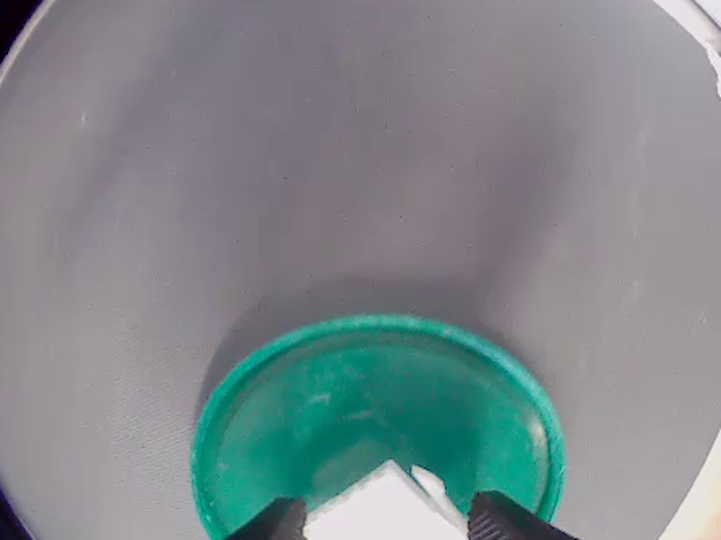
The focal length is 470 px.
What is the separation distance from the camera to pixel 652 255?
95 mm

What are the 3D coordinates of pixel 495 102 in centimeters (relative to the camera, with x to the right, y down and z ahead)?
(3.0, -3.9, 9.5)

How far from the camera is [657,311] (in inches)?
3.71

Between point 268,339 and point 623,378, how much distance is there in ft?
0.275

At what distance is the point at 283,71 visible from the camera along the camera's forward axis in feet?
0.308

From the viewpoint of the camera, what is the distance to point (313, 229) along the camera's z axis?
3.64 inches

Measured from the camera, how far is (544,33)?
3.82 inches

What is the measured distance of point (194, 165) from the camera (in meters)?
0.092

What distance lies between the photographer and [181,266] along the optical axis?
0.091 metres

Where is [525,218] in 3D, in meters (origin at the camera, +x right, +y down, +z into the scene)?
(0.035, -0.011, 0.094)

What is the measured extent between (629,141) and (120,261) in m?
0.132

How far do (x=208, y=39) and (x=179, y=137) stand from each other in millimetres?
29

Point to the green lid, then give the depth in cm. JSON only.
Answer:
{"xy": [365, 431], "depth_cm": 8.8}

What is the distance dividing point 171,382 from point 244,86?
69mm

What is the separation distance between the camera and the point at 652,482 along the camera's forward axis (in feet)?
0.300

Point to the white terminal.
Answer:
(383, 532)
